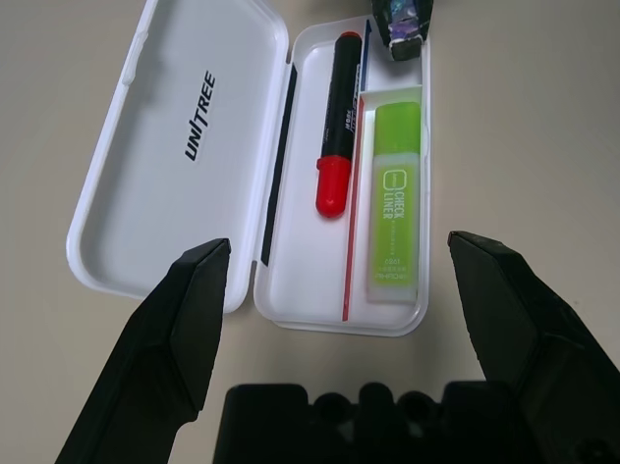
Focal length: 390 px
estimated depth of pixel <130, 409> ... 71 mm
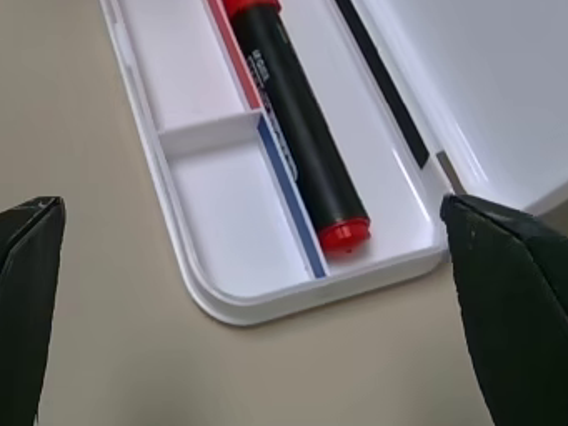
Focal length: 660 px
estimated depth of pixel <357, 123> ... 228 mm
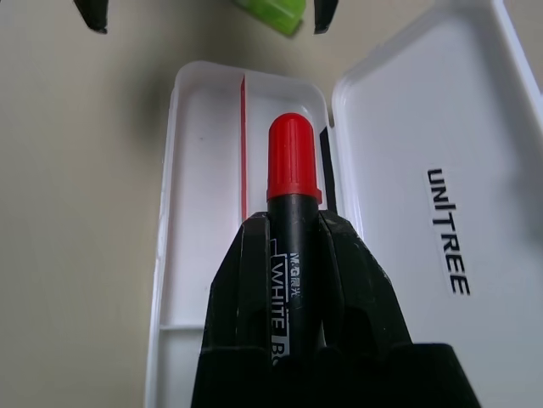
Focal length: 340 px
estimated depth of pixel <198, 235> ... 157 mm
